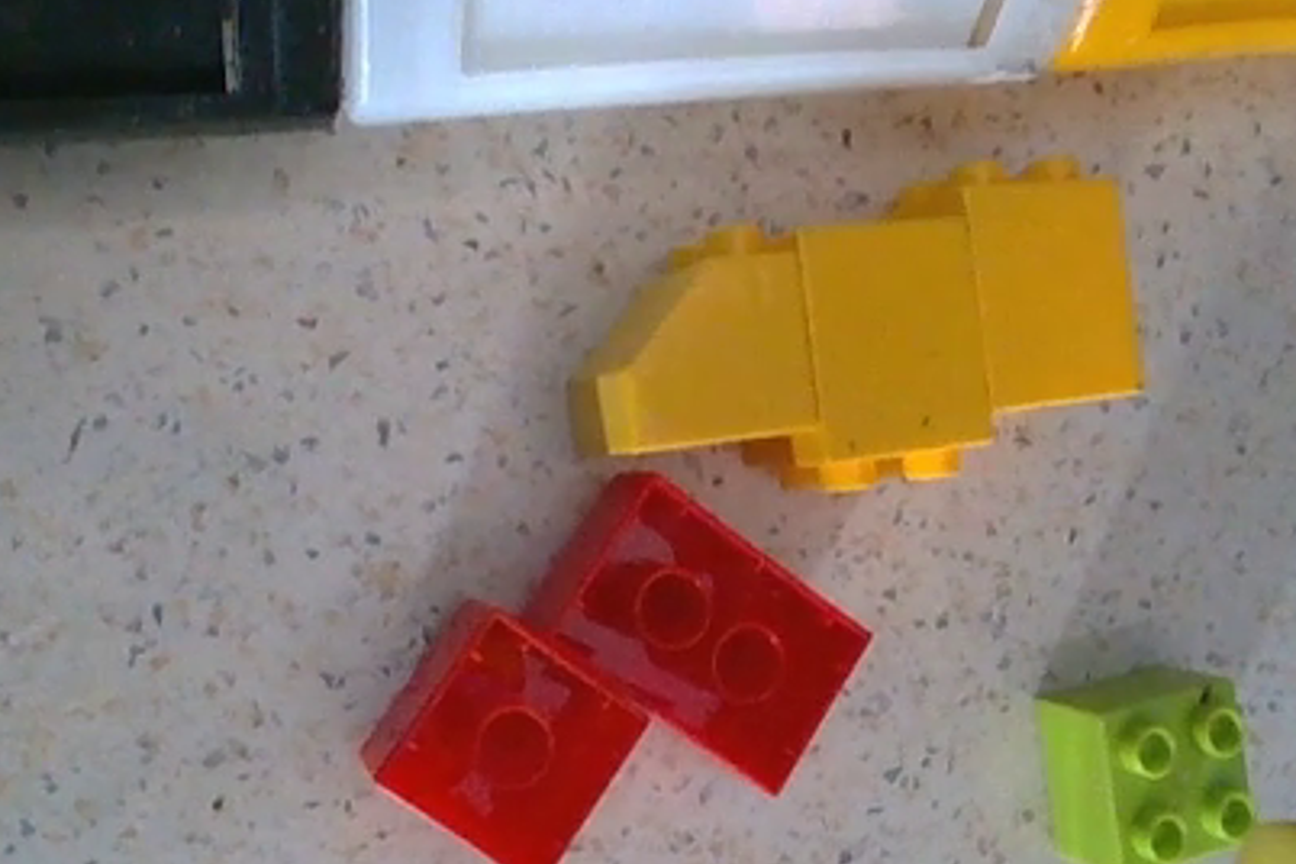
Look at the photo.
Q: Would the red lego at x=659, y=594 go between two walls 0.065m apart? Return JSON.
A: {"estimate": true}
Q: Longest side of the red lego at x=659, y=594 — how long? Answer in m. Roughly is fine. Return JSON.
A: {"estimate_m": 0.05}
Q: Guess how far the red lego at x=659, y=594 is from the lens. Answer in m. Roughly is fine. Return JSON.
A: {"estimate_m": 0.20}
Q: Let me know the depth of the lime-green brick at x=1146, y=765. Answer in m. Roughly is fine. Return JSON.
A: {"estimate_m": 0.23}
